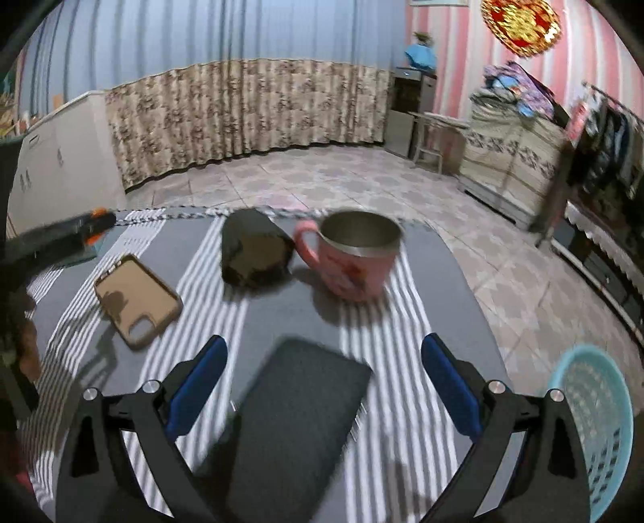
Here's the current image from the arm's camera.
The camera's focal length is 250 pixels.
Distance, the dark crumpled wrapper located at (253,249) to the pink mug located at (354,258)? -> 0.097 m
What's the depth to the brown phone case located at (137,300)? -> 0.215 m
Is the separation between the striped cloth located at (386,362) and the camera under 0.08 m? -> No
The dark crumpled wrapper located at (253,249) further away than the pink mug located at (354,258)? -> Yes
